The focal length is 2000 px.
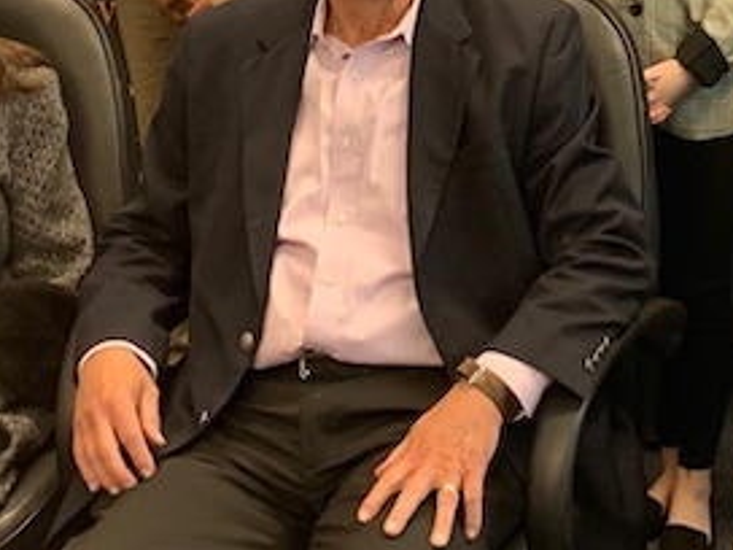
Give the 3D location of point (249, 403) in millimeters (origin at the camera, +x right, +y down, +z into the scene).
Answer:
(-131, 145, 2353)

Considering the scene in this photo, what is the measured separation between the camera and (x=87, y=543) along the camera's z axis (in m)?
2.22

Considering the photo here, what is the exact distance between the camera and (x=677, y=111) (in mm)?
3001

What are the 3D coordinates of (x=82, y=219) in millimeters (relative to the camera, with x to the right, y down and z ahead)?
(-347, -71, 2553)

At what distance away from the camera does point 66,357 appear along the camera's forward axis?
242 centimetres

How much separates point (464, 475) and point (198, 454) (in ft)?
1.10

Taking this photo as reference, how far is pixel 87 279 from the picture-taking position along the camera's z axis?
2426 mm

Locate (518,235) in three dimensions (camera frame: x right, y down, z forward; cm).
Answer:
(17, -4, 229)

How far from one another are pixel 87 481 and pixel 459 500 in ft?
1.45

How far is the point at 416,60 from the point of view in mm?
2292

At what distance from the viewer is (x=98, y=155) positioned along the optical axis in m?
2.58

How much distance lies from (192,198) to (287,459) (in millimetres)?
340

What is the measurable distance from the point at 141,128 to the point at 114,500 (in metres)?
1.61

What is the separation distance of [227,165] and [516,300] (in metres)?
0.37

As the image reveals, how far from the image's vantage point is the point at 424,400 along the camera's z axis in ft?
7.51

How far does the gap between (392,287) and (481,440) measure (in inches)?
9.5

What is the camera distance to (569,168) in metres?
2.28

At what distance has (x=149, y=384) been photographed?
7.66ft
